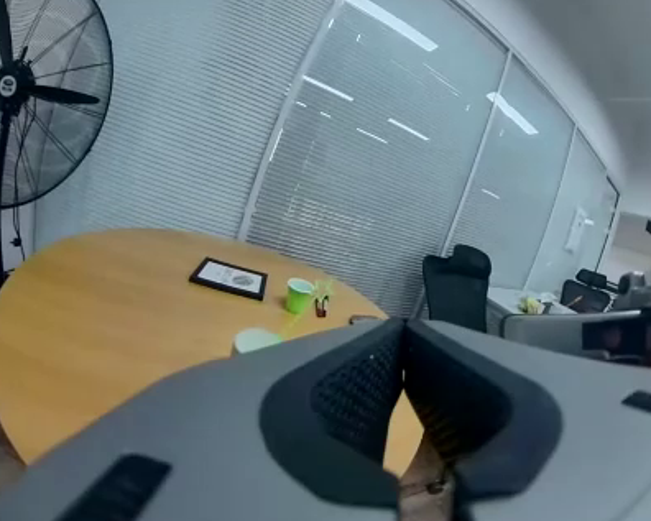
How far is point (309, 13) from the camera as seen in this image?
80.5 centimetres

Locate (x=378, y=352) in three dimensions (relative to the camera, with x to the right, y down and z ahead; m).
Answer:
(0.019, 0.035, 0.093)

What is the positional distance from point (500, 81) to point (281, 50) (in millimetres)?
1363

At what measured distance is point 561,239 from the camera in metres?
1.720

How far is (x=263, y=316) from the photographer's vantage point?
666 millimetres

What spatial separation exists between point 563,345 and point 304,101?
1.179 m

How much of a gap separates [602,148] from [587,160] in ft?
1.607

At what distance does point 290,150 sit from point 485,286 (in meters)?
1.353

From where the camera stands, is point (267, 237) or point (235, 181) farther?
point (267, 237)

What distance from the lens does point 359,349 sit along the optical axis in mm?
85

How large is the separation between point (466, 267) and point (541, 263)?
1269 millimetres

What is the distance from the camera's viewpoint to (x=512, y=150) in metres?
1.251

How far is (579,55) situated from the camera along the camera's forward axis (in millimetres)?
988

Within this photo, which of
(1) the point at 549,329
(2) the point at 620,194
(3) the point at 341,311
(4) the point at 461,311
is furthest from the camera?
(2) the point at 620,194

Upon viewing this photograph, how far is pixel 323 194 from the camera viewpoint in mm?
1161

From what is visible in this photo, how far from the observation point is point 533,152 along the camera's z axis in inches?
50.69

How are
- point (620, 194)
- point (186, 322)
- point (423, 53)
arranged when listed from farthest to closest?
point (620, 194) → point (423, 53) → point (186, 322)

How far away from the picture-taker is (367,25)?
33.55 inches

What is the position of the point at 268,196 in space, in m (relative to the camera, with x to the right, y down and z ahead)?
(-0.263, -0.279, 1.123)

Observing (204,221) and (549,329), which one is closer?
(549,329)

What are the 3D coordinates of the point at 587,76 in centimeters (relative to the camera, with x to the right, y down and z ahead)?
(251.6, -173.5, 109.0)

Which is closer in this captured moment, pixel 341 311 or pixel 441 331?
pixel 441 331

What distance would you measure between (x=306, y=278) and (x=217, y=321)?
0.425 metres
